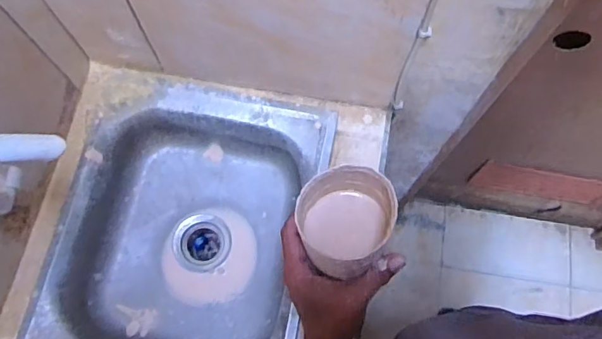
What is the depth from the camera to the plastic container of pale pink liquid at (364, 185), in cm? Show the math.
Opposite edges: (345, 164), (345, 279)
Real span across the line of sight ≈ 11.0 cm
Span in pixels = 279 − 164 = 115 px
Focal length ≈ 490 px
Distance from the camera = focal length × real span / span in pixels = 490 × 11.0 / 115 = 46.9 cm
